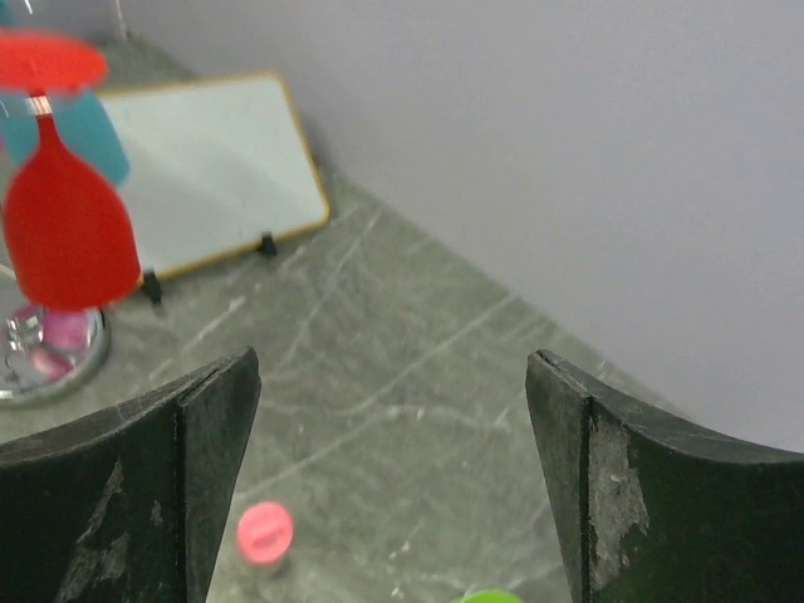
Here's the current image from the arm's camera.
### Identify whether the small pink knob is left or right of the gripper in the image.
left

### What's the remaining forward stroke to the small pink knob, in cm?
2

